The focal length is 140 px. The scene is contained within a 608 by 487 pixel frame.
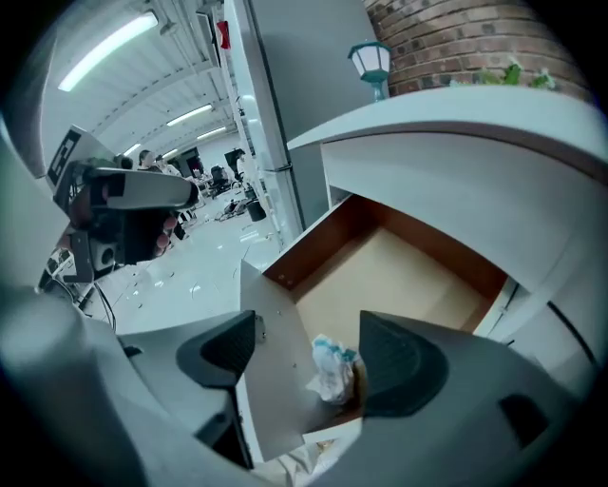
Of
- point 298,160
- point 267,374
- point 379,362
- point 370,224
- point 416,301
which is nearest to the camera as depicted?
point 379,362

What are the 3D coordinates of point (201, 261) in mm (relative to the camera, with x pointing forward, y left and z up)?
(1424, 1137, -206)

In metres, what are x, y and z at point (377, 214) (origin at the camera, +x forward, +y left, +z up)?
(0.287, -0.162, 0.061)

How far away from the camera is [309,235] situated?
29.2 cm

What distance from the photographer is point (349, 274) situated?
11.33 inches

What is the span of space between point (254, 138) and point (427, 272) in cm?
74.0

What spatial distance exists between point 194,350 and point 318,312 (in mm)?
268

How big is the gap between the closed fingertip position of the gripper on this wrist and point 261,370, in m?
0.101

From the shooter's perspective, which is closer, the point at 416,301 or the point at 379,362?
the point at 379,362

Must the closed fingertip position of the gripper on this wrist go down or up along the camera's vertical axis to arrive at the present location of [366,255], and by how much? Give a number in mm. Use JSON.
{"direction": "up", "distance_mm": 26}

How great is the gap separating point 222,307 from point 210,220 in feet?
7.545

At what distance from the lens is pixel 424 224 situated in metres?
0.180

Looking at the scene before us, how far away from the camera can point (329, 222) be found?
0.292 meters

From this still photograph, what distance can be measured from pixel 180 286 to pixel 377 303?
1647 millimetres

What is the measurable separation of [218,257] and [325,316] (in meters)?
1.481

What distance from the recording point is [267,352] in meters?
0.155

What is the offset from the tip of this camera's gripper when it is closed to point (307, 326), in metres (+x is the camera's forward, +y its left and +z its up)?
(0.161, -0.017, -0.118)

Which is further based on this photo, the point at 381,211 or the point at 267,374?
the point at 381,211

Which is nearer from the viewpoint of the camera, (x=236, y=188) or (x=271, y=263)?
(x=271, y=263)

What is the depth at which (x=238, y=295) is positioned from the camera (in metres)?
0.199

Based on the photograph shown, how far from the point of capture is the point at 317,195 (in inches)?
19.44

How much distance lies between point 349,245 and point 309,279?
125 millimetres

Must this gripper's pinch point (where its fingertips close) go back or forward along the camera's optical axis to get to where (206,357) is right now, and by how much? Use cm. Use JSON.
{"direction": "back", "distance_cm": 6.5}

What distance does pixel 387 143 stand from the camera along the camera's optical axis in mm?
107

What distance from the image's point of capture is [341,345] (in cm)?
19.0

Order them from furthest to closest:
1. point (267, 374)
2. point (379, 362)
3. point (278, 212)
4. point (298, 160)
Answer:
point (278, 212) > point (298, 160) > point (267, 374) > point (379, 362)

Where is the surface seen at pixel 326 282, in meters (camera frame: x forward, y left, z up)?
(0.308, -0.052, -0.089)
